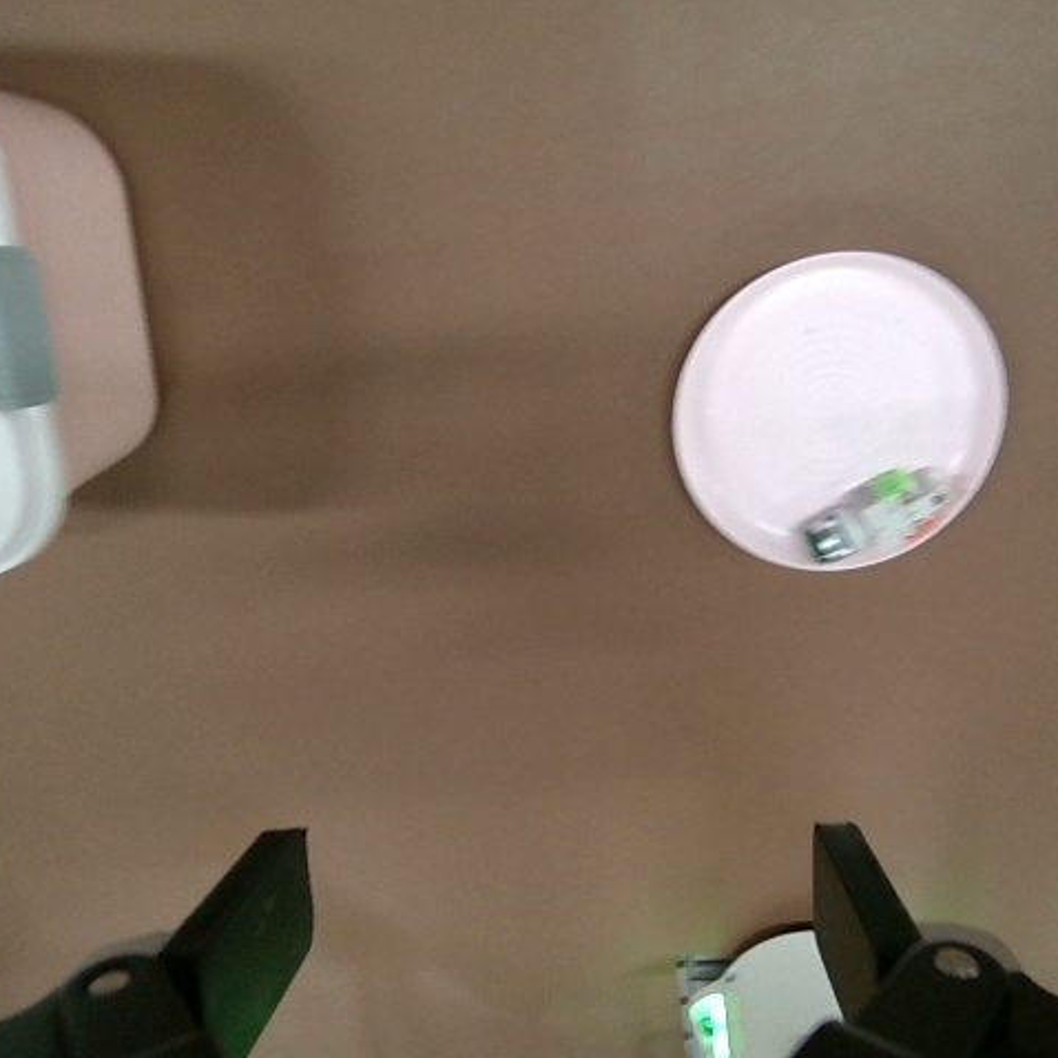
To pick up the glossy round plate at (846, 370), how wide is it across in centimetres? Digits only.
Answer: 18.7
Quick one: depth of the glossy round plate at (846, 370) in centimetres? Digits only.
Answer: 49.1
